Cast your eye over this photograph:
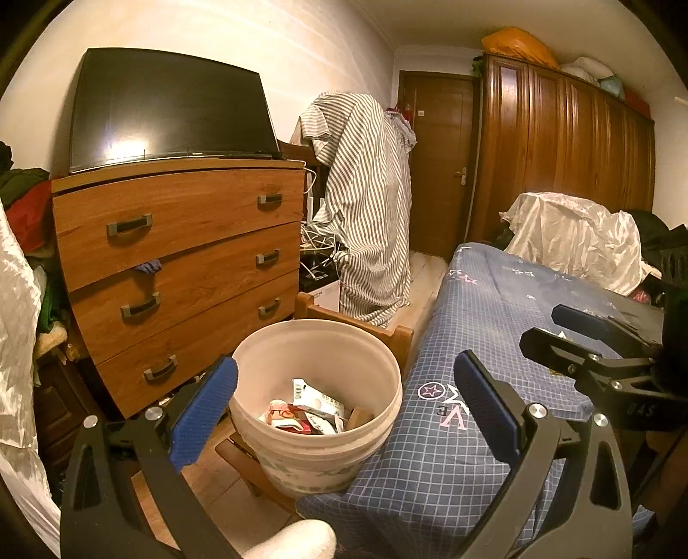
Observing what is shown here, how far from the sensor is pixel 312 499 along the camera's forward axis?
0.808 feet

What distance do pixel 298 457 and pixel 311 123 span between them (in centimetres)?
147.0

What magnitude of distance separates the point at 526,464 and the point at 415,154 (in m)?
2.754

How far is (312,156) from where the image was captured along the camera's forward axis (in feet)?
4.270

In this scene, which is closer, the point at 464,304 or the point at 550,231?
the point at 464,304

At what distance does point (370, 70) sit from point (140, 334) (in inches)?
94.26

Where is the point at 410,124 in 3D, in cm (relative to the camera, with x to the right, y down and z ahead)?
(60.9, -156.6, 217.1)

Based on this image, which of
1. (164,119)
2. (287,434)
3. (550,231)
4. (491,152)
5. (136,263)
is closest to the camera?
(287,434)

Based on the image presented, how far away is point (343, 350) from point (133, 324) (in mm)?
440

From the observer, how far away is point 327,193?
1.250 meters

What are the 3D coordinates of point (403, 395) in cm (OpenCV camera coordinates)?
(7.7, 15.0, 33.4)

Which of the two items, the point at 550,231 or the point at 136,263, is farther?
the point at 550,231

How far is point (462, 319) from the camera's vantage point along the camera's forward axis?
534 mm

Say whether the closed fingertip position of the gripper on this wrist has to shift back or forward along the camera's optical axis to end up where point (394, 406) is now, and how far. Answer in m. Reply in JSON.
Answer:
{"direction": "forward", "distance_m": 0.152}

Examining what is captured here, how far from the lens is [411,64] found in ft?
6.449

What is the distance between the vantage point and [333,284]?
3.610ft

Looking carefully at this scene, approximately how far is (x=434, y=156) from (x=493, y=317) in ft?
7.378

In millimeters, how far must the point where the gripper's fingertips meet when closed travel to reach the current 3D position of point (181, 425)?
86

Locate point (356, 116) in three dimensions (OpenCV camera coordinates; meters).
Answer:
(0.048, -0.903, 1.201)

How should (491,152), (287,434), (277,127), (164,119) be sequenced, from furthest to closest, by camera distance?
(491,152) > (277,127) > (164,119) > (287,434)

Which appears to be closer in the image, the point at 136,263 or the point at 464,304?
the point at 136,263

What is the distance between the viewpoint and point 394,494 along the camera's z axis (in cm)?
19.9

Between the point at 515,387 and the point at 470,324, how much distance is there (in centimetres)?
19.2

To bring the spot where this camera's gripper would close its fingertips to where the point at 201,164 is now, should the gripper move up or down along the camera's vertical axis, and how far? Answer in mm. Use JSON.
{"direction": "up", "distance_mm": 296}

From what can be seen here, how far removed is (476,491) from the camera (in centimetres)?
18.1

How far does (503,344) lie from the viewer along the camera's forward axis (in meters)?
0.462

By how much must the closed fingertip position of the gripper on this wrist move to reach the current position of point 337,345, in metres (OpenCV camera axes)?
(-0.015, 0.062, 0.295)
